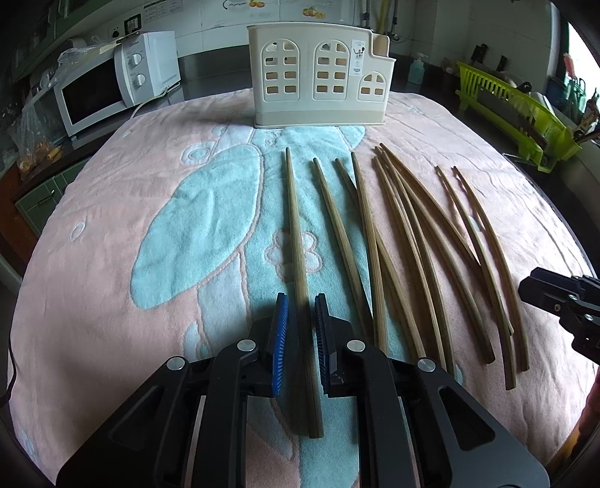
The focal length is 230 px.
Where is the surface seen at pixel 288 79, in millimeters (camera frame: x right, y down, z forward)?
(-16, -199, 231)

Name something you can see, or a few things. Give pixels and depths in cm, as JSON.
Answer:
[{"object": "cream utensil holder", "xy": [319, 75], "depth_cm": 23.2}]

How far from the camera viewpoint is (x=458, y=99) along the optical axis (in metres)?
0.63

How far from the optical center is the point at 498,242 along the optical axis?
15.6 centimetres

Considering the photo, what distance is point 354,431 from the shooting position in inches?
3.37

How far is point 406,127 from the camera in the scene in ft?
1.02

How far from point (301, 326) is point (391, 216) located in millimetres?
114

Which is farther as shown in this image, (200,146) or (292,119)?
(292,119)

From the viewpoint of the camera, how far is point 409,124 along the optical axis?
0.32 meters

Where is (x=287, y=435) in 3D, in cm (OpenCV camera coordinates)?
(-0.8, 9.5, 8.5)

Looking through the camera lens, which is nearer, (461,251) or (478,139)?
(461,251)

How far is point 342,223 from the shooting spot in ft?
0.56

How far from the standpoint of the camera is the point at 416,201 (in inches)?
7.33

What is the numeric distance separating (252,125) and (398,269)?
0.869ft

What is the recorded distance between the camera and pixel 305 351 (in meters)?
0.11

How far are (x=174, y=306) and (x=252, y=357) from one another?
0.08m

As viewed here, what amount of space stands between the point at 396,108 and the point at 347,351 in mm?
458

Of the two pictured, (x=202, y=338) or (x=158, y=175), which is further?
(x=158, y=175)
